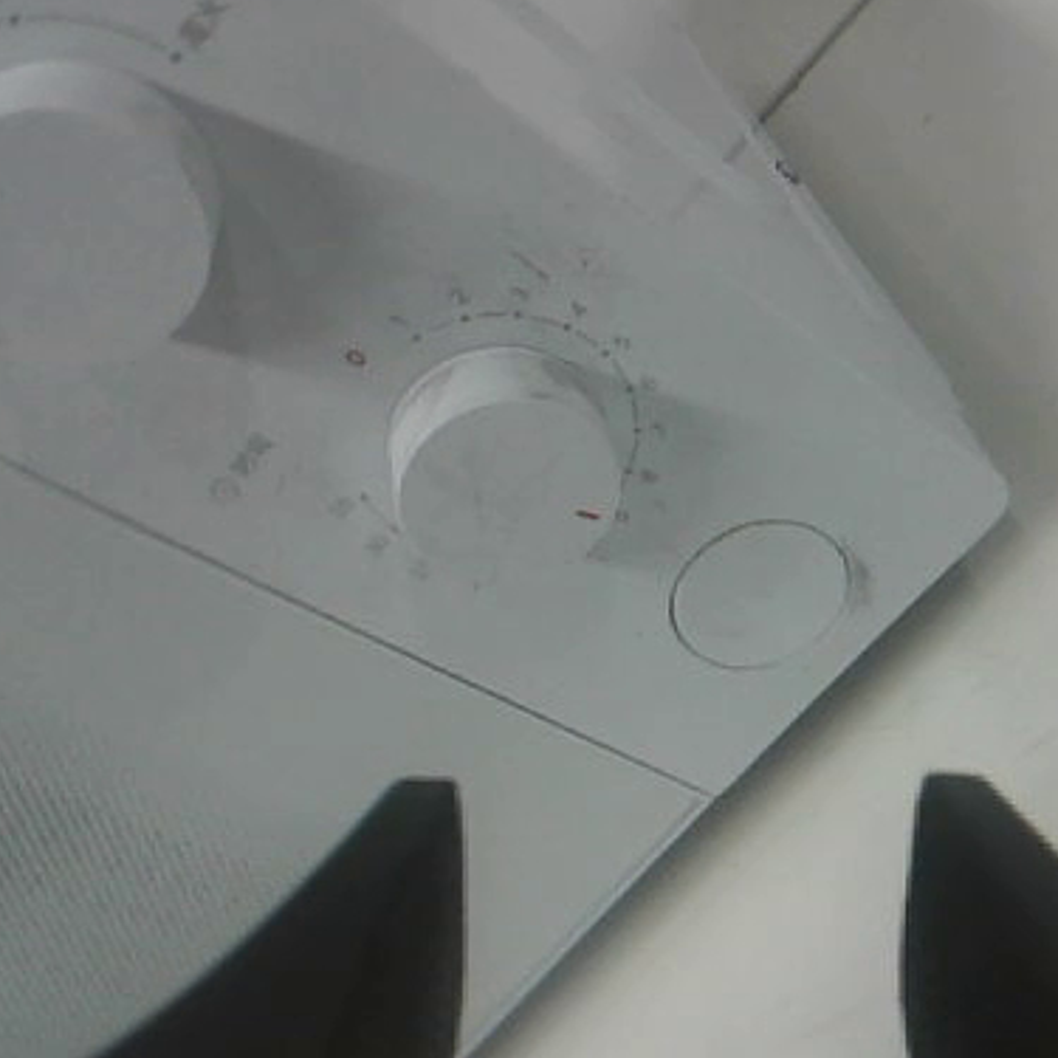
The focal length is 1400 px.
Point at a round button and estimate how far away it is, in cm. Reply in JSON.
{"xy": [71, 184], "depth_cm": 18.6}
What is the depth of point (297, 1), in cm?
19.5
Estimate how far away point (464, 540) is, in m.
0.229
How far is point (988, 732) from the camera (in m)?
0.271
